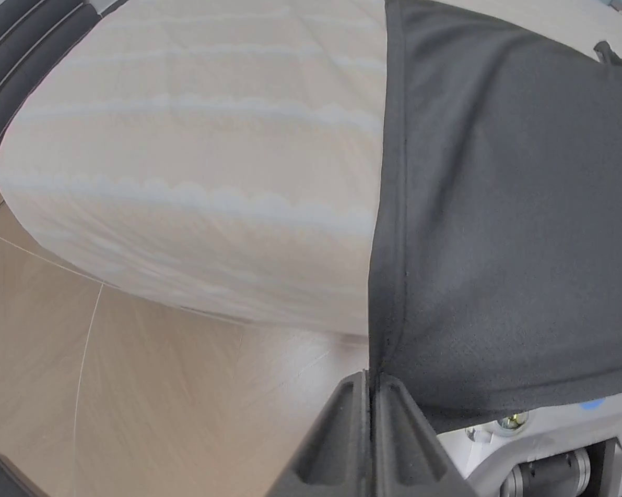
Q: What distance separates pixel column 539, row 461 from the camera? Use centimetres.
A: 21.2 cm.
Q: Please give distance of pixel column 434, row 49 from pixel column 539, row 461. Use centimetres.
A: I get 51.1 cm.
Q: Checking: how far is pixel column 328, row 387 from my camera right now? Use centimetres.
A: It's about 51.5 cm away.
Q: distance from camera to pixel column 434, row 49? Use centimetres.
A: Somewhere near 20.6 cm.
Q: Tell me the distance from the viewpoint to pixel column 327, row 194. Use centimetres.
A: That's 16.6 cm.
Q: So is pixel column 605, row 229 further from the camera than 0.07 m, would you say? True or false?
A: True.
